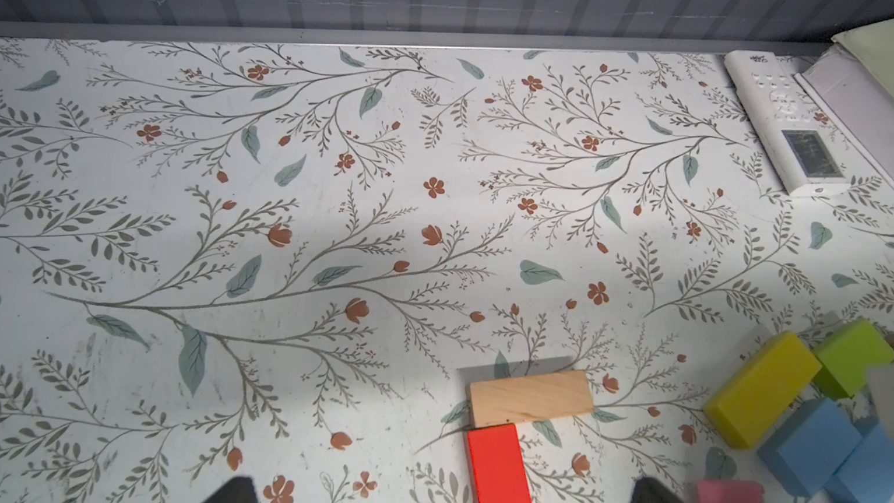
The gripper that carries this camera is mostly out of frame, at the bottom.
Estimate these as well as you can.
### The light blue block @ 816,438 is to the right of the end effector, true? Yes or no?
Yes

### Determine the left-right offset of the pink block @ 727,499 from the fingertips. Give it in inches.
Right: 6 inches

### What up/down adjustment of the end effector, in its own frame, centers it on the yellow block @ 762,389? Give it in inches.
Down: 4 inches

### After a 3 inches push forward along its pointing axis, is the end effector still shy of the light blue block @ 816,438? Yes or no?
Yes

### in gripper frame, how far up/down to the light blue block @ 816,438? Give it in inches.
Down: 4 inches

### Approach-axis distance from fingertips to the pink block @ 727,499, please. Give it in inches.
Approximately 3 inches

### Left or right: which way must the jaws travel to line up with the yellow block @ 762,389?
Right

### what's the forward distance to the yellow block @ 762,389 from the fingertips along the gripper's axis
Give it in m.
Approximately 0.14 meters

